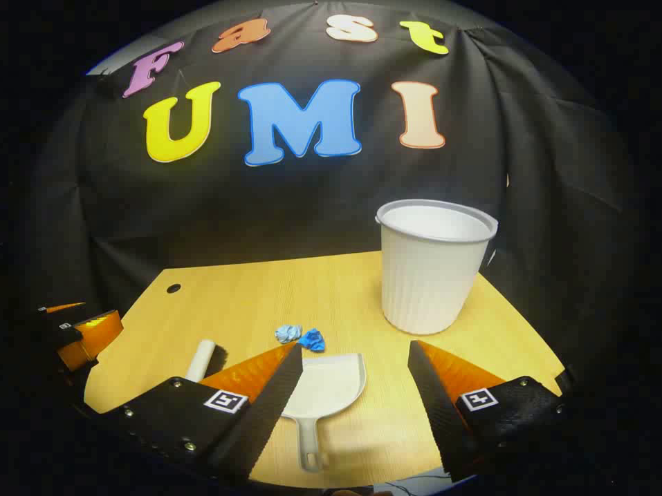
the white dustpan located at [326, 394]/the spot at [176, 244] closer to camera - The white dustpan located at [326, 394]
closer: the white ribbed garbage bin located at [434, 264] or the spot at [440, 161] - The white ribbed garbage bin located at [434, 264]
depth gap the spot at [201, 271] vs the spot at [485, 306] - 25cm
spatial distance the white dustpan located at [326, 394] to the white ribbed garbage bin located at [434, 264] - 28cm
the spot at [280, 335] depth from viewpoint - 38cm
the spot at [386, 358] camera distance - 34cm
